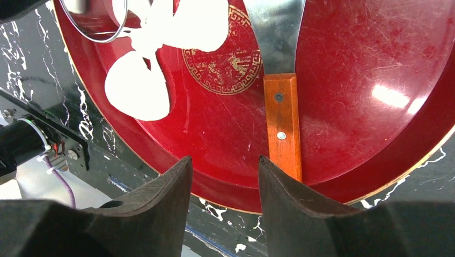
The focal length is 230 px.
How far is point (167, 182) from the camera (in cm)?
9.8
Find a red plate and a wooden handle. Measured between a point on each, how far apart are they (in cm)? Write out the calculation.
Red plate: at (376, 57), depth ≈ 14.0 cm
Wooden handle: at (280, 83), depth ≈ 15.7 cm
Gap across the image ≈ 5.7 cm
Depth gap = 15.7 - 14.0 = 1.7 cm
Distance = sqrt(gap across the image^2 + depth gap^2) = sqrt(5.7^2 + 1.7^2) = 5.9 cm
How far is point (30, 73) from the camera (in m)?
0.319
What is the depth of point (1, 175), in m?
0.321
